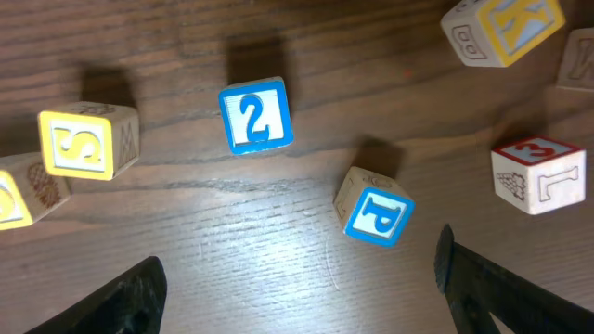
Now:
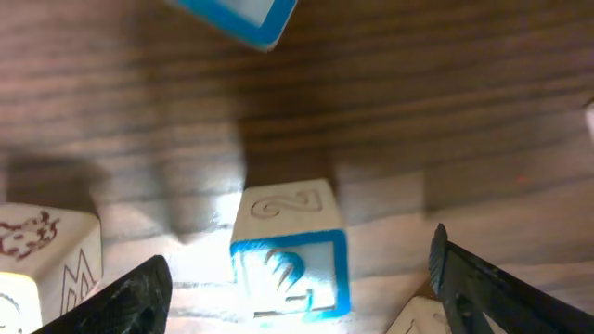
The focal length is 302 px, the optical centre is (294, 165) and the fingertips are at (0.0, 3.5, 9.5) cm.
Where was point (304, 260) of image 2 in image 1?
[262, 102]
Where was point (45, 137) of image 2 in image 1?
[106, 55]
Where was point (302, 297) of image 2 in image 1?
[263, 131]
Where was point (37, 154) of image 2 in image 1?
[100, 66]
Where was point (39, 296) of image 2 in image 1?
[111, 134]
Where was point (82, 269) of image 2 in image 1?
[129, 138]
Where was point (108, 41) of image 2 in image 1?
out of view
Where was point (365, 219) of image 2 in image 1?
[309, 105]
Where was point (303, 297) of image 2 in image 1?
[263, 131]
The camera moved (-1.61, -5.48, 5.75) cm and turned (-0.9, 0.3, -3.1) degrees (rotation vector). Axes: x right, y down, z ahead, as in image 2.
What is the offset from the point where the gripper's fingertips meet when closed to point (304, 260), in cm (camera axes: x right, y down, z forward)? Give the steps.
In image 1: (262, 102)
Lens distortion: small
With the camera's turn undone = (262, 102) rotated by (0.9, -0.3, 3.1) degrees = (264, 95)
Disparity in y = 95 − 260 = -165 px
Pixels from centre = 95 − 165 = -70 px
Depth = (focal length × move down − pixels from centre × move ahead) / disparity = (302 × (-5.48) − (-70) × 5.75) / (-165) = (-1654.96 − (-402.5)) / (-165) = -1252.46 / (-165) = 7.6 cm
Right of the camera = (x − centre x) × depth / focal length = (304 − 294) × 7.6 / 302 = 0.3 cm
Down from the camera = (y − centre y) × depth / focal length = (260 − 165) × 7.6 / 302 = 2.4 cm
From the fingertips = (right, down, depth) − fingertips = (0.3, 2.4, 7.6) − (0.0, 3.5, 9.5) = (0.3, -1.1, -1.9) cm
Between the fingers? maybe
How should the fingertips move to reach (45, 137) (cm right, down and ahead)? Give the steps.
In image 1: (106, 55)
Lens distortion: small
With the camera's turn undone = (106, 55) rotated by (0.9, -0.3, 3.1) degrees = (109, 39)
Disparity in y = 39 − 137 = -98 px
Pixels from centre = 39 − 165 = -126 px
Depth = (focal length × move down − pixels from centre × move ahead) / disparity = (302 × (-5.48) − (-126) × 5.75) / (-98) = (-1654.96 − (-724.5)) / (-98) = -930.46 / (-98) = 9.5 cm
Right of the camera = (x − centre x) × depth / focal length = (45 − 294) × 9.5 / 302 = -7.8 cm
Down from the camera = (y − centre y) × depth / focal length = (137 − 165) × 9.5 / 302 = -0.9 cm
From the fingertips = (right, down, depth) − fingertips = (-7.8, -0.9, 9.5) − (0.0, 3.5, 9.5) = (-7.8, -4.4, 0.0) cm
Between the fingers? no
